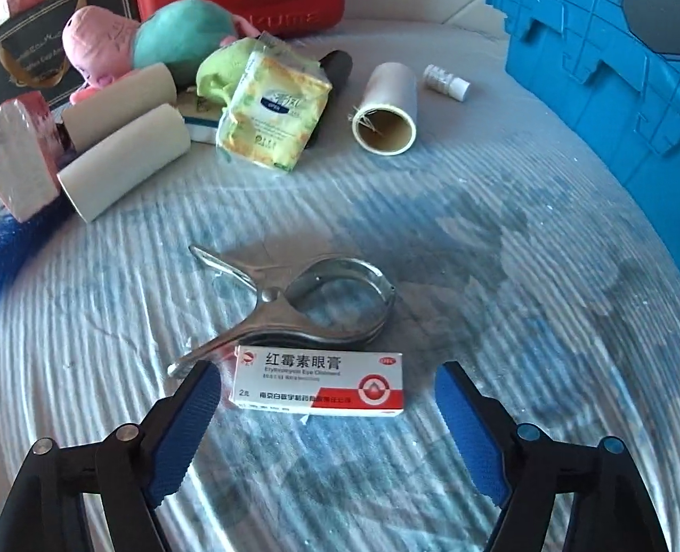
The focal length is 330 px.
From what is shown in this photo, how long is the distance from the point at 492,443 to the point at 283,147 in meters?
0.199

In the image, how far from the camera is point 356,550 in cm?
10.5

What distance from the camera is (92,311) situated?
155 millimetres

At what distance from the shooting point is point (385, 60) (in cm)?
36.3

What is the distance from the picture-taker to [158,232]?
0.621 ft

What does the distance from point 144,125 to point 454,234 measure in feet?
0.750

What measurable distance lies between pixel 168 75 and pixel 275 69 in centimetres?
11.4

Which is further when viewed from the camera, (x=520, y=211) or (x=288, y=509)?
(x=520, y=211)

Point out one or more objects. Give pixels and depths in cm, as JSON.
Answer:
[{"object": "striped blue bedcover", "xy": [67, 338], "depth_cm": 14.4}]

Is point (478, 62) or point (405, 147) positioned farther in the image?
point (478, 62)

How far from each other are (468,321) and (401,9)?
0.686m

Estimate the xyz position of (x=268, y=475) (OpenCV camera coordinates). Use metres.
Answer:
(-0.030, 0.087, 0.122)

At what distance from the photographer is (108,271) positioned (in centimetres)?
17.1

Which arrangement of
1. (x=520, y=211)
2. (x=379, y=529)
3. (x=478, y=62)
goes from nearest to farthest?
1. (x=379, y=529)
2. (x=520, y=211)
3. (x=478, y=62)

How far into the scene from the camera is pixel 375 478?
4.88 inches

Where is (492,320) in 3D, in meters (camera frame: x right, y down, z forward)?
(0.085, 0.025, 0.169)

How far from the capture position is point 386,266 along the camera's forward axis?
185 millimetres

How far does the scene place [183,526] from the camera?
10.2 cm
